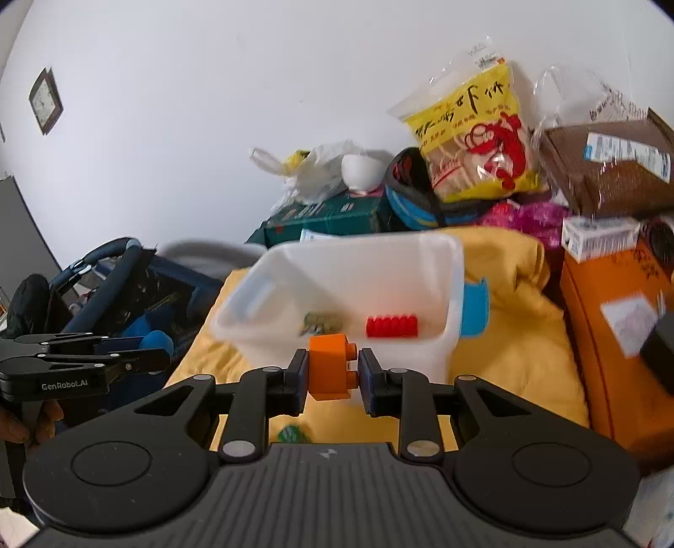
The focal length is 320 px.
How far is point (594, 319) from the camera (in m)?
0.271
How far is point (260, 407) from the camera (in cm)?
7.3
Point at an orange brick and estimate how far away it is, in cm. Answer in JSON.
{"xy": [331, 371], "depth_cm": 12.6}
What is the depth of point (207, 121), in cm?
73.9
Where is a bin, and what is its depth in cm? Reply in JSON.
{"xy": [453, 295], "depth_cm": 27.5}
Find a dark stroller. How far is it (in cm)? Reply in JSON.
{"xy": [118, 295], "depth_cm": 59.4}
